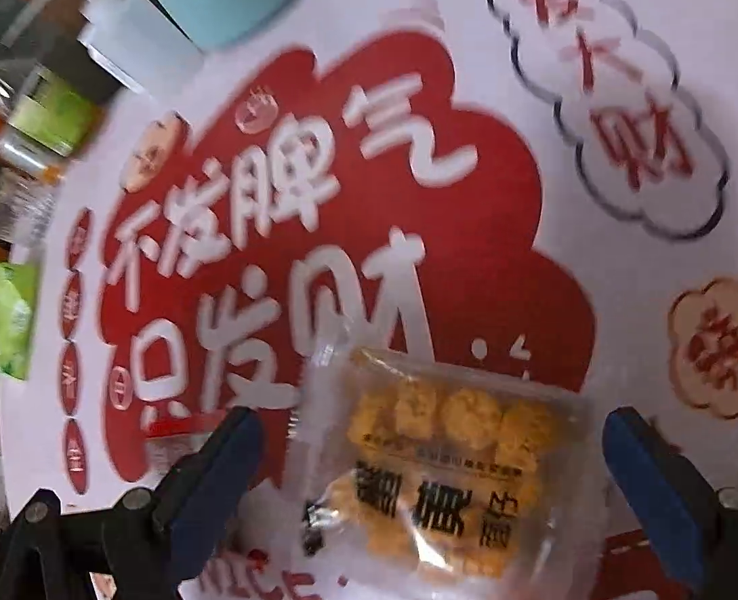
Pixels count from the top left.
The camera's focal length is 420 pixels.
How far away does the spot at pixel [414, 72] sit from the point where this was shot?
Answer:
Looks like 8.2 in.
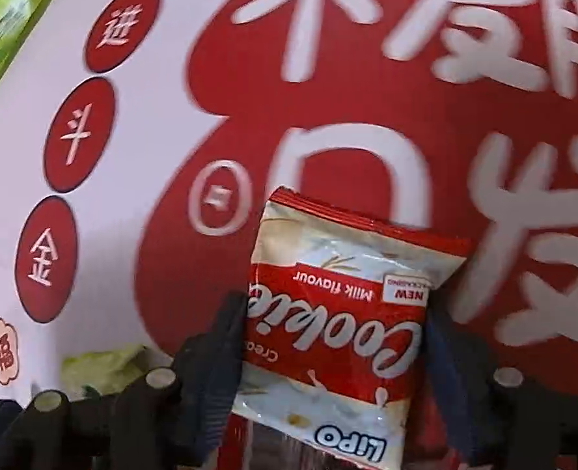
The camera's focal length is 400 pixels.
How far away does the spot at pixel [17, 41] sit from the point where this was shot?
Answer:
Looks like 8.7 in.
